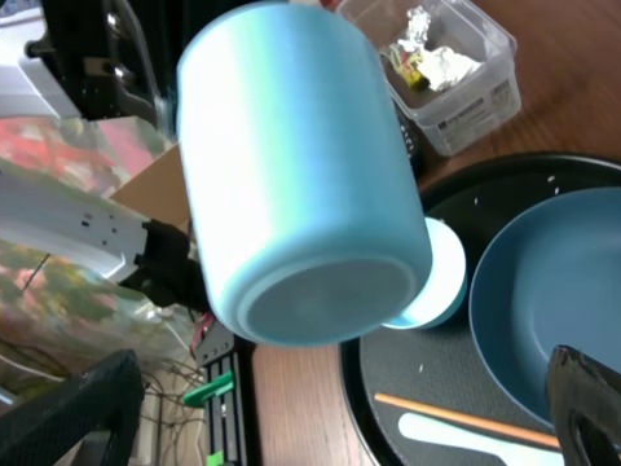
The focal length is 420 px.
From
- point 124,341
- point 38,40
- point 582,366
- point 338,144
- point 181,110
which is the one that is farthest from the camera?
point 124,341

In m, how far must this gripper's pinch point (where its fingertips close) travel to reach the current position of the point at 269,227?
0.040

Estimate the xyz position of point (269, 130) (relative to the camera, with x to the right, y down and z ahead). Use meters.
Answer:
(-0.010, -0.026, 0.109)

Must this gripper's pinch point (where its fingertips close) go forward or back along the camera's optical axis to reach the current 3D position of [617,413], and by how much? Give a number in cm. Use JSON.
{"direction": "back", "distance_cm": 2.7}

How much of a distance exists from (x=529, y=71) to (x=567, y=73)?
0.146 feet

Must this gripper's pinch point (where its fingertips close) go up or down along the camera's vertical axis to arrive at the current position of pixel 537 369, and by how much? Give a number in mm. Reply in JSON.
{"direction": "down", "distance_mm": 83}

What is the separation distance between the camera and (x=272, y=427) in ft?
1.613

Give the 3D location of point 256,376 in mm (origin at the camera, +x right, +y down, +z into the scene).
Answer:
(-67, 181, 540)

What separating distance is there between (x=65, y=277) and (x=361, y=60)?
1.554 meters

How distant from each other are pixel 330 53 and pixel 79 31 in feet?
0.440

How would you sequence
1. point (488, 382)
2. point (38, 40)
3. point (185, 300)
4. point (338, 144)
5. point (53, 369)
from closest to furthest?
point (338, 144), point (38, 40), point (488, 382), point (185, 300), point (53, 369)

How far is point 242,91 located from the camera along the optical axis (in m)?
0.115

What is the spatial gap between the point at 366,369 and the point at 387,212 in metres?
0.374

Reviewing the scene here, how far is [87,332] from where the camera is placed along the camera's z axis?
1678mm

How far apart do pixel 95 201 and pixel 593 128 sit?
21.71 inches

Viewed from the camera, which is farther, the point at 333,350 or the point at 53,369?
the point at 53,369

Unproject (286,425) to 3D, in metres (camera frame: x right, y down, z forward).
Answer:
(-0.026, 0.219, 0.482)

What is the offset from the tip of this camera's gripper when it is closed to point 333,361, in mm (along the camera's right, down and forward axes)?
(19, 113, 388)

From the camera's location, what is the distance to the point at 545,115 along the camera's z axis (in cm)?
45.6

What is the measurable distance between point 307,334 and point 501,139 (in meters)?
0.436

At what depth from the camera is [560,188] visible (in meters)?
0.404

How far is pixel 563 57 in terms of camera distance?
1.557ft

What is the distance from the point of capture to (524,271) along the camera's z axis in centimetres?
38.4

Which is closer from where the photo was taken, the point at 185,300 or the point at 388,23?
the point at 185,300

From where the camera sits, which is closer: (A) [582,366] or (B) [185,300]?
(A) [582,366]

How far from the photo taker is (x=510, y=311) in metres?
0.378

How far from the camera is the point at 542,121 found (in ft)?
1.493
